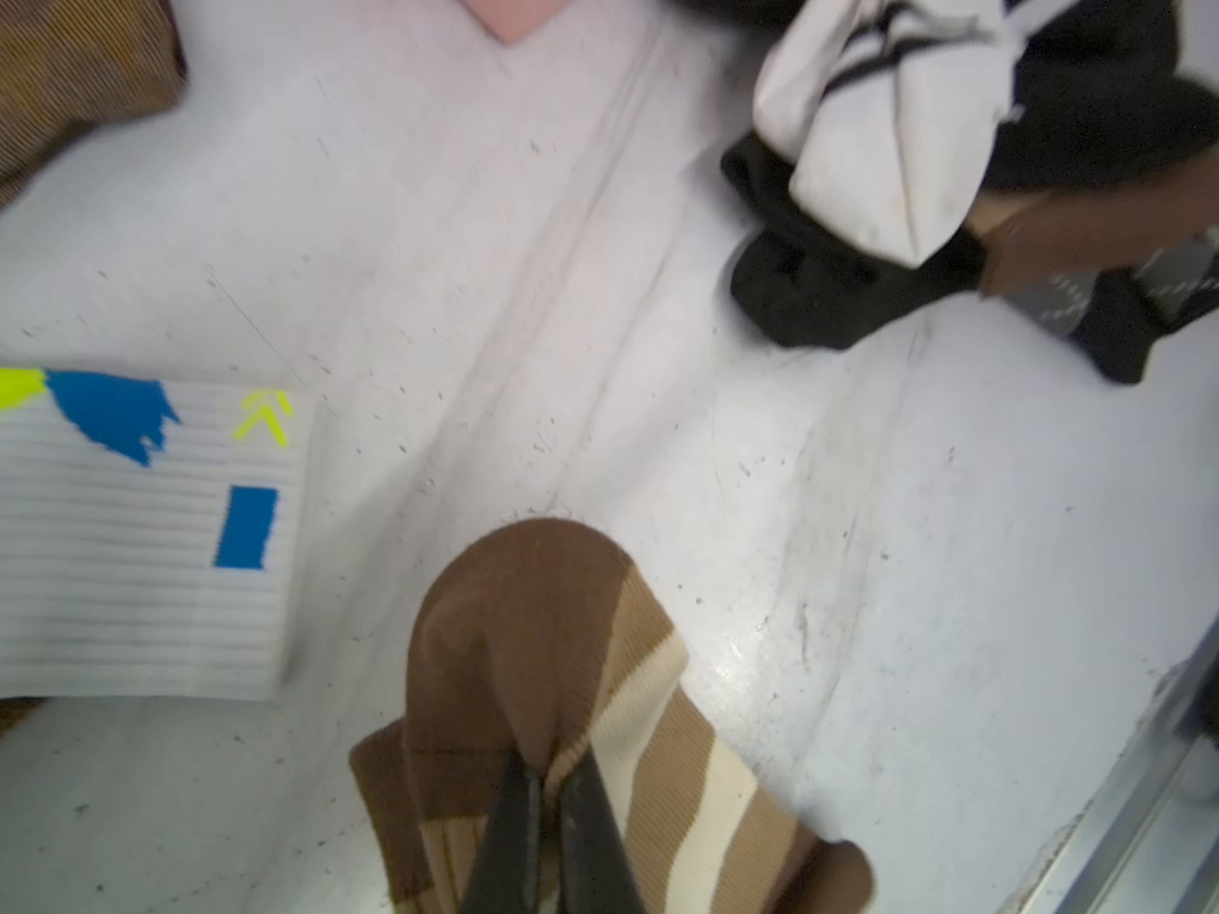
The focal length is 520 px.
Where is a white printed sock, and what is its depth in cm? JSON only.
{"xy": [13, 544], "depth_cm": 13.3}
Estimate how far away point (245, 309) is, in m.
0.17
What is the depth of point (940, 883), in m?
0.16
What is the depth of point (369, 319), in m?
0.17
